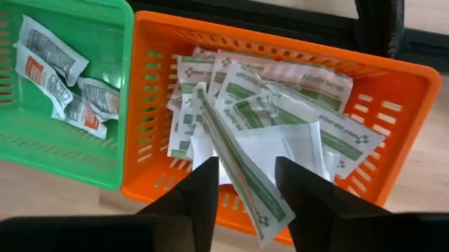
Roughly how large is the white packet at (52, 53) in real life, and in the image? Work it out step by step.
Physical size ≈ 6.0 cm
Edge pixels: (20, 28), (79, 74)
Size in pixels = √((79 − 20)² + (74 − 28)²) = 75 px
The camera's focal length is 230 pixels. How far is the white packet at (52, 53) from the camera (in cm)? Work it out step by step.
Distance from the camera = focal length × physical size ÷ size in pixels = 230 × 6.0 ÷ 75 = 18.4 cm
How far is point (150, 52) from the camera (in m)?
0.13
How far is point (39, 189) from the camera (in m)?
0.23
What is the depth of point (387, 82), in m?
0.12
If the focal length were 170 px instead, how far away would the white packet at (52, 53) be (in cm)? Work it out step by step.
Distance from the camera = focal length × physical size ÷ size in pixels = 170 × 6.0 ÷ 75 = 13.6 cm
